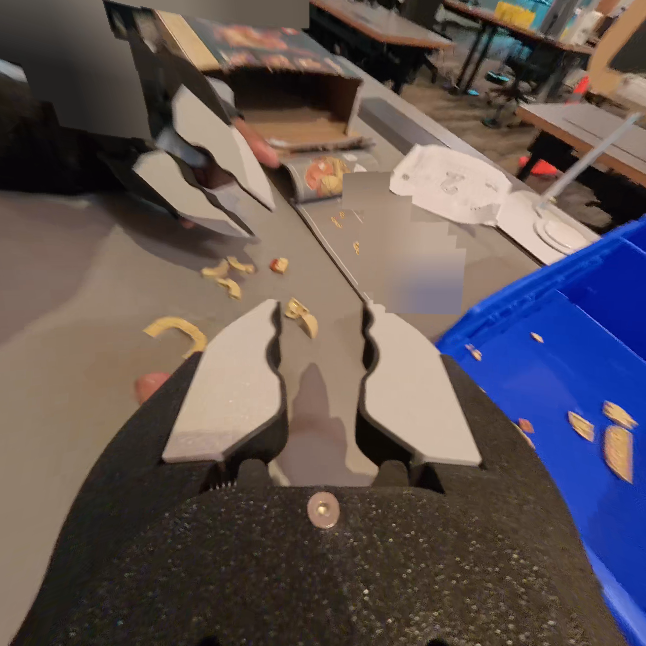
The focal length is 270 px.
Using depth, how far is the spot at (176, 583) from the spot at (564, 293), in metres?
0.437
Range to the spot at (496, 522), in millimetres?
52
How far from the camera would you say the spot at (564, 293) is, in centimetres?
33.2
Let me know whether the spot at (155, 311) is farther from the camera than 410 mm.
no
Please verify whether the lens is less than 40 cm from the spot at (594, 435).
yes
